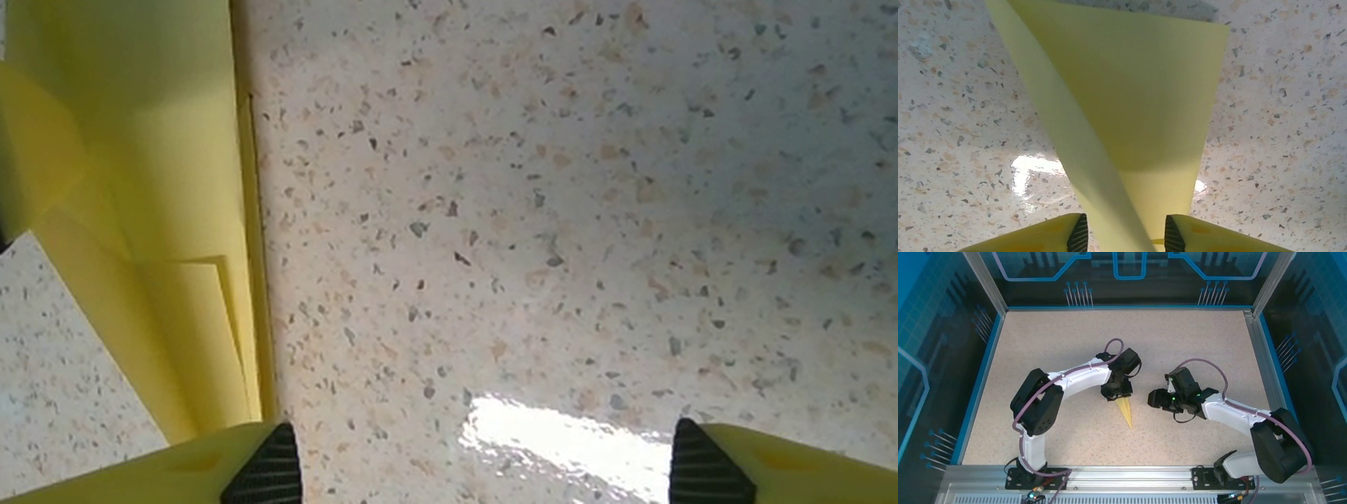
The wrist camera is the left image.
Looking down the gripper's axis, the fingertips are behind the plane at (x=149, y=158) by 11.1 centimetres.
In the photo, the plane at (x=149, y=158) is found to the left of the gripper.
